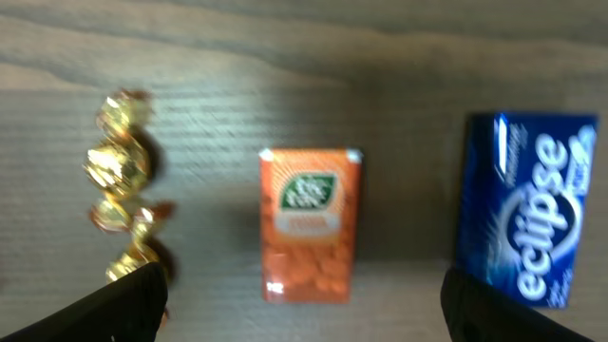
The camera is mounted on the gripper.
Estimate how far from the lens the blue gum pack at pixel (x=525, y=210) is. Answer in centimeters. 11.1
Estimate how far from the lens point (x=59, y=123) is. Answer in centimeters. 12.7
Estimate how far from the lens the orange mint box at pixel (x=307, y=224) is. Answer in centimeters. 12.0
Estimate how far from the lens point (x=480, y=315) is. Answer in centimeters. 7.1
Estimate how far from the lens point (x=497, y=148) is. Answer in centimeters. 10.9
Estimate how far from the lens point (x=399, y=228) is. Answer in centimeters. 13.8
